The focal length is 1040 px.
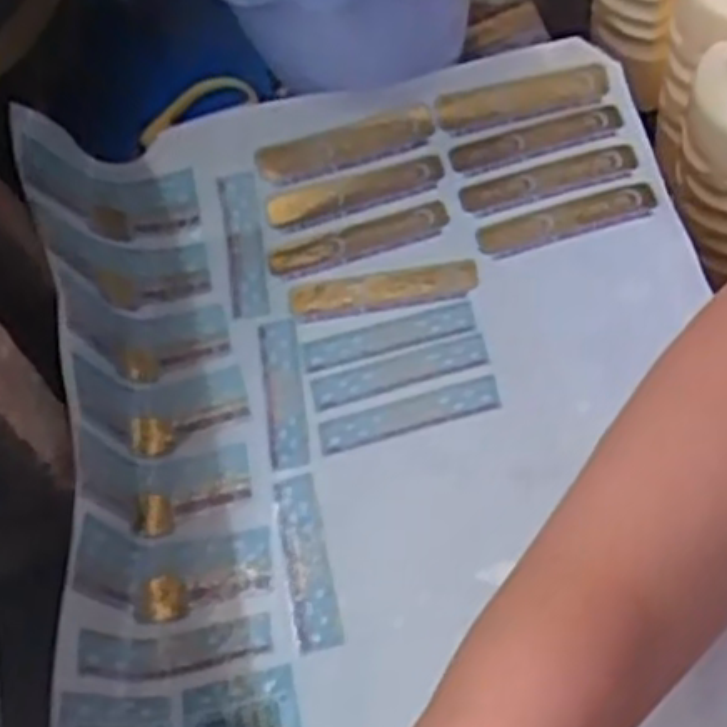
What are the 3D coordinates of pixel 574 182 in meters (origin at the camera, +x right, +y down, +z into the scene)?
(0.108, -0.090, 0.534)

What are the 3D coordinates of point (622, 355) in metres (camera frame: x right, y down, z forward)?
(0.122, -0.004, 0.479)

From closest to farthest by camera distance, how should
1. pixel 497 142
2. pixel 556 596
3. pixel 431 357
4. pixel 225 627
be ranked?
pixel 556 596 → pixel 225 627 → pixel 431 357 → pixel 497 142

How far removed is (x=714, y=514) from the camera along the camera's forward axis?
28.7cm

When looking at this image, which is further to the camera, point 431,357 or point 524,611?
point 431,357

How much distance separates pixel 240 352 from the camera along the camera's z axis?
1.710 feet

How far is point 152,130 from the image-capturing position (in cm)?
58.8

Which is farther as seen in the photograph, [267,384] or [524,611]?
[267,384]

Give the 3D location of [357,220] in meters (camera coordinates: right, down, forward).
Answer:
(0.000, -0.070, 0.551)

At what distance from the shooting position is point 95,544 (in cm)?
44.3

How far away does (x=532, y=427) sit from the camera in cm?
46.4

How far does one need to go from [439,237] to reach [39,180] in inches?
7.38

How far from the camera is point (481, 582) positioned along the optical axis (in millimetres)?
430

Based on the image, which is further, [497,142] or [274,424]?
[497,142]

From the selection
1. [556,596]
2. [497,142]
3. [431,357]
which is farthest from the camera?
[497,142]

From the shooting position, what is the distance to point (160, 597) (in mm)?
455

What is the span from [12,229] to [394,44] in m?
0.20

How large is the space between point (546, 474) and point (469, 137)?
198 millimetres

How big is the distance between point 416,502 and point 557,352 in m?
0.10

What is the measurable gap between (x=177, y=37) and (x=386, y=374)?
12.12 inches

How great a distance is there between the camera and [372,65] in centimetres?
54.5

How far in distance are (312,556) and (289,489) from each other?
1.36 inches

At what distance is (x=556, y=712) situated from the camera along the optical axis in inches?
9.56
